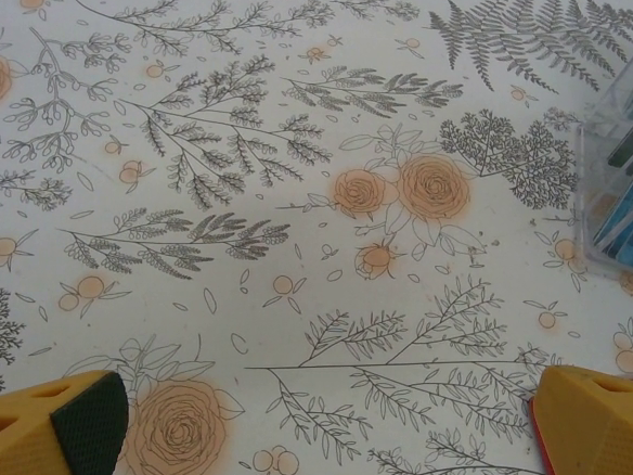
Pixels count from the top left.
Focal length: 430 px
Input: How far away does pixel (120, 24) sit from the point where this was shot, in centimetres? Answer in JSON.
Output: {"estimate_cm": 25.9}
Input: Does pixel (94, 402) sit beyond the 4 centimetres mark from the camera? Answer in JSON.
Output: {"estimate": true}
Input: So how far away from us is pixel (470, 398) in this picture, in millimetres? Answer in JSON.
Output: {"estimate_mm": 196}
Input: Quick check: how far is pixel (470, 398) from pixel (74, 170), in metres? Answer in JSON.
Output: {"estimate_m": 0.227}
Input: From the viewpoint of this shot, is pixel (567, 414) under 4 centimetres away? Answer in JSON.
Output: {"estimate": false}
